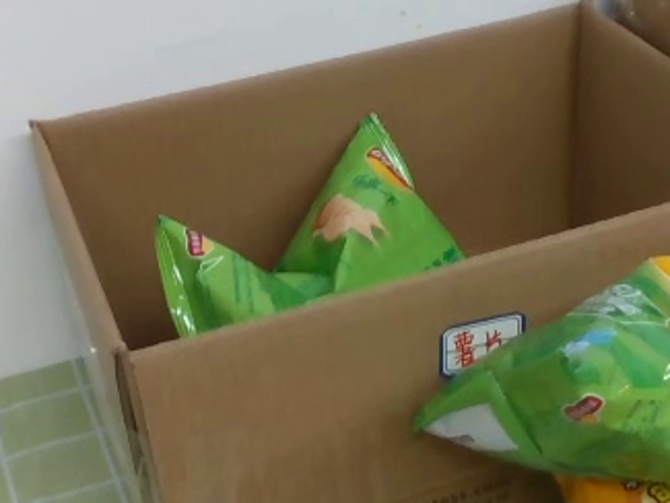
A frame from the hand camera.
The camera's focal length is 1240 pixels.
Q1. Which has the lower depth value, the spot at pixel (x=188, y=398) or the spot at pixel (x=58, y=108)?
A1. spot at pixel (x=188, y=398)

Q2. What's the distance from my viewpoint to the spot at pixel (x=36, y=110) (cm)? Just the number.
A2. 63.9

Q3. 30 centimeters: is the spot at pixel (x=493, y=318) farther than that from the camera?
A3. Yep

